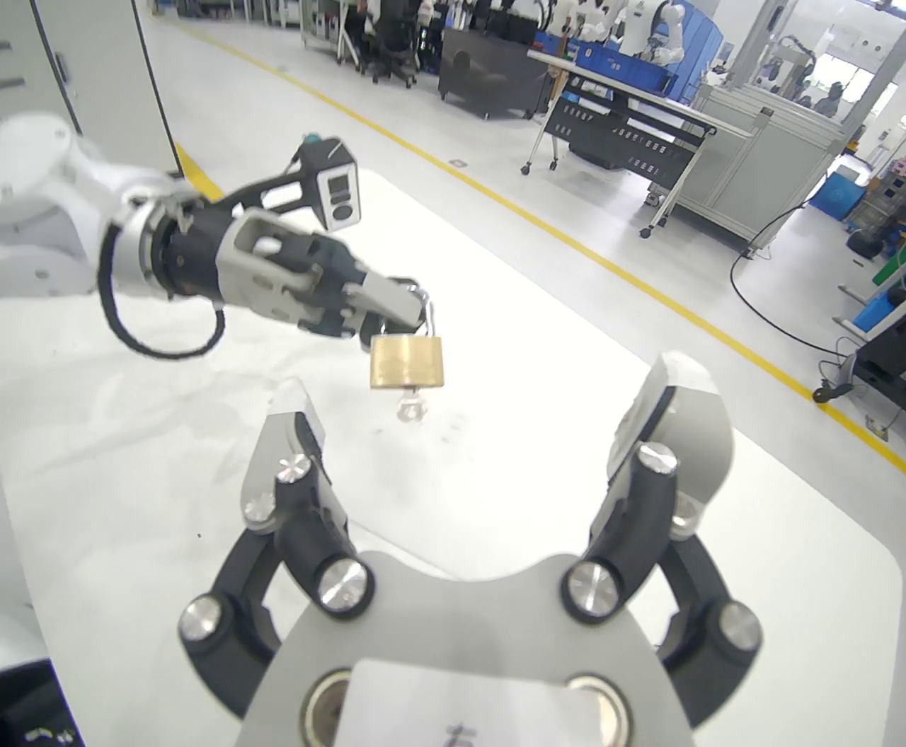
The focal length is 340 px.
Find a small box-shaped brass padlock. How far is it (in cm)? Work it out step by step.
Location: (404, 361)
Edges: (371, 339), (440, 339)
Span in pixels = 440 - 371 = 69 px
Physical span ≈ 4.2 cm
Distance = focal length · physical span / span in pixels = 340 · 4.2 / 69 = 20.7 cm
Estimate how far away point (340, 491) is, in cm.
28.2
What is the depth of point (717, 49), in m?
3.809
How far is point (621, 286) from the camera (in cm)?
193.0
